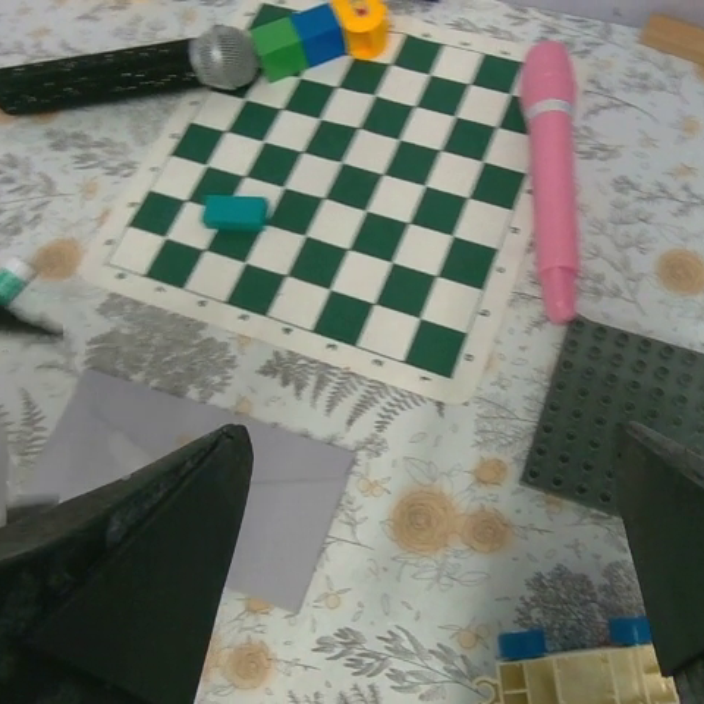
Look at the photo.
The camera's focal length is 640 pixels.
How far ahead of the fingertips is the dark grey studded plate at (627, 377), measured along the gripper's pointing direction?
19 centimetres

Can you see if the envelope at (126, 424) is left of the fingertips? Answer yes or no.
Yes

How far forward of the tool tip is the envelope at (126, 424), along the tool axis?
18 centimetres

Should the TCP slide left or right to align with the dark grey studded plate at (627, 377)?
Right

